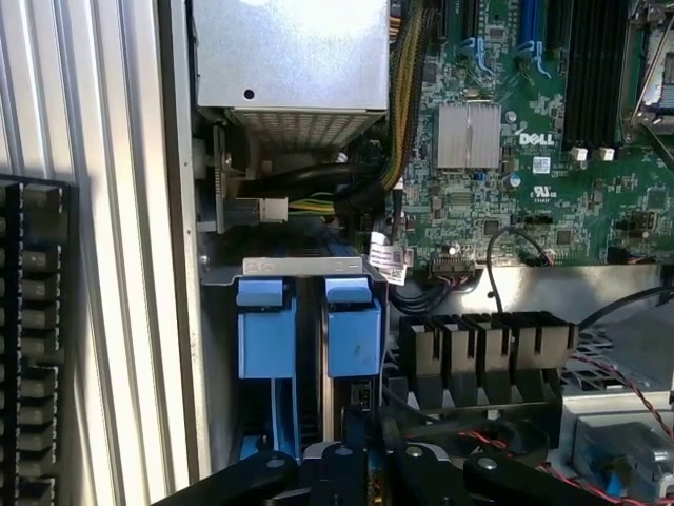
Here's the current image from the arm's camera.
The distance from the camera to the disk at 353,335 comes out to 15.8cm.
Taking the black fan shroud at 491,349 as the reference, the spot at pixel 645,296 is farther away by 4.4cm.
The distance from the camera to the spot at pixel 48,190 comes out to 25.6cm.
